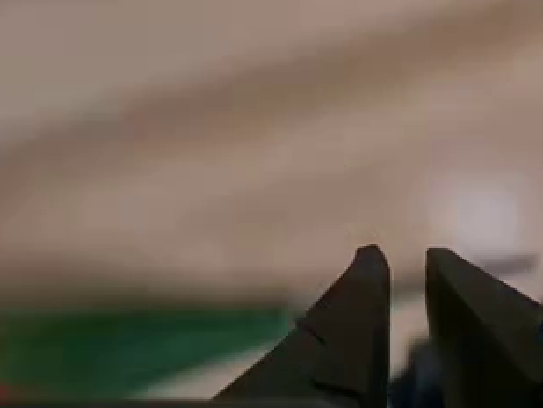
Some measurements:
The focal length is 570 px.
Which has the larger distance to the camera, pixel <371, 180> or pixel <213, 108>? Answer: Pixel <371, 180>.
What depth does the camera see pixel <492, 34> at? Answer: 199 mm.
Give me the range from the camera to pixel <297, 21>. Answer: 174 mm.
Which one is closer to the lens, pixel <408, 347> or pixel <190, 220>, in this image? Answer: Pixel <190, 220>.
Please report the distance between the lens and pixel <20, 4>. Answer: 150 mm.
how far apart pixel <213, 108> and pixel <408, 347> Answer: 170 mm.
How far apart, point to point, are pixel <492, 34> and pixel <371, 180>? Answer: 71 mm.
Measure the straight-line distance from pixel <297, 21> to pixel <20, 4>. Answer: 75 mm.
